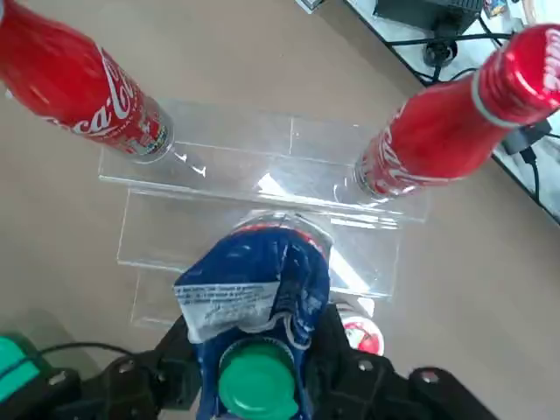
(1) Find the distance between the spot at [451, 204] and the camera. Measure in centimeters. A rough figure will do.
Solution: 44 centimetres
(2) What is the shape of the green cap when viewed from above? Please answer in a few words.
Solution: It is round.
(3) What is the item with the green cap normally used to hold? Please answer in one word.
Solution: Drinks
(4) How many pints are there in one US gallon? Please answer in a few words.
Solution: Eight pints.
(5) I'd like the distance from the camera to the stand at [253, 197]. Measure in centimeters. A rough figure will do.
Solution: 29 centimetres
(6) In this picture, how far from the camera is the spot at [382, 45]? Measure in centimeters. A rough figure will do.
Solution: 45 centimetres
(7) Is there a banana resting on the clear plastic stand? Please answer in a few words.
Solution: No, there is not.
